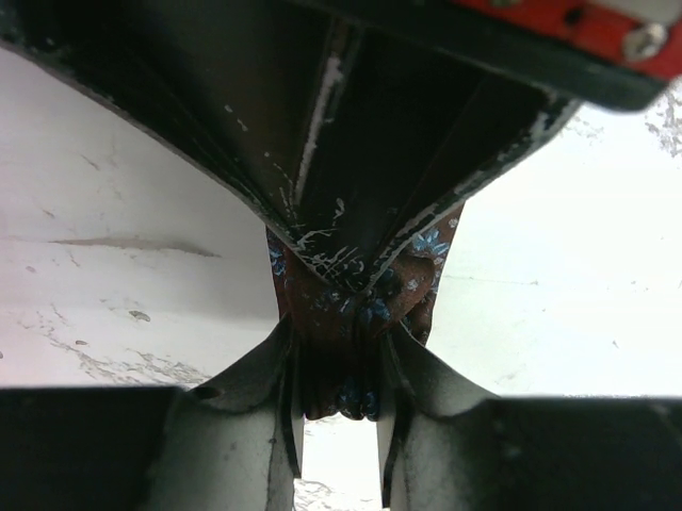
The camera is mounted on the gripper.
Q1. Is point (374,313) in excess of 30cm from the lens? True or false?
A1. false

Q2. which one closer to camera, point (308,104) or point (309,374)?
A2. point (308,104)

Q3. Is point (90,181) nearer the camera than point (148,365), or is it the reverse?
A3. point (90,181)

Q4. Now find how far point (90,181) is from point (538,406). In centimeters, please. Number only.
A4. 13.5

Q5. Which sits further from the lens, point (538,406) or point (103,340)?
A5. point (103,340)

